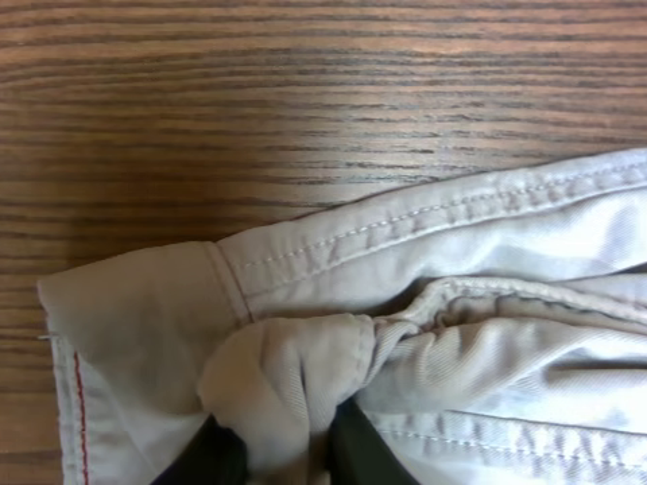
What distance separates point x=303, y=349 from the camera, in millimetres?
roughly 92 mm
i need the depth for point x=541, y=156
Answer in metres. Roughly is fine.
roughly 0.12 m
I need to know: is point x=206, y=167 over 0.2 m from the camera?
no
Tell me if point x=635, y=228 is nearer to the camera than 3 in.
no
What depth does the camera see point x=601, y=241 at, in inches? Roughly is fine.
roughly 5 in
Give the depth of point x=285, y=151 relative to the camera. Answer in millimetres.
roughly 113 mm
